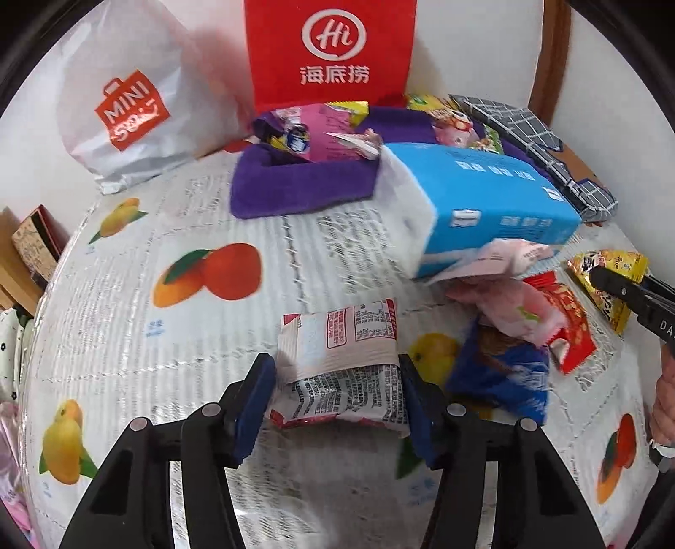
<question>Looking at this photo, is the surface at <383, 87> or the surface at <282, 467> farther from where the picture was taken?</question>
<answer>the surface at <383, 87></answer>
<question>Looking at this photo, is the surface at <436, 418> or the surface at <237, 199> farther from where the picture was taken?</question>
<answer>the surface at <237, 199></answer>
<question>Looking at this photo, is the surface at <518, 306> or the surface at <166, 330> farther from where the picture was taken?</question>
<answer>the surface at <166, 330></answer>
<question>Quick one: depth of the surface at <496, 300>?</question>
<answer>0.115 m</answer>
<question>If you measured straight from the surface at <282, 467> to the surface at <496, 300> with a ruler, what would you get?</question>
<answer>0.131 m</answer>
